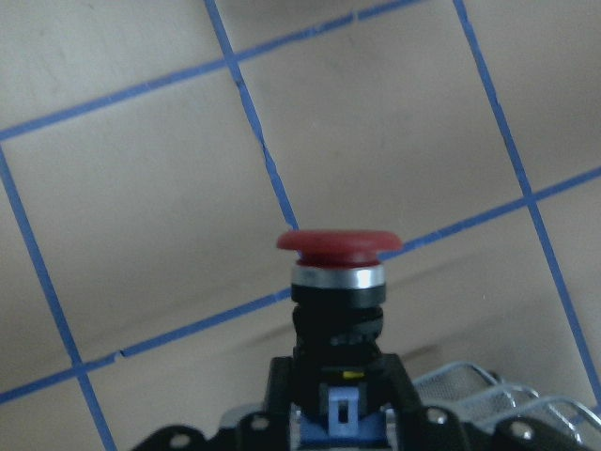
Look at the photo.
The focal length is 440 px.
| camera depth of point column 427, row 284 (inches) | 17.4 |
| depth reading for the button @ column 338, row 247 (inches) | 5.3 |
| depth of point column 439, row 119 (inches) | 17.5 |
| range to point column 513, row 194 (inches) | 17.7 |
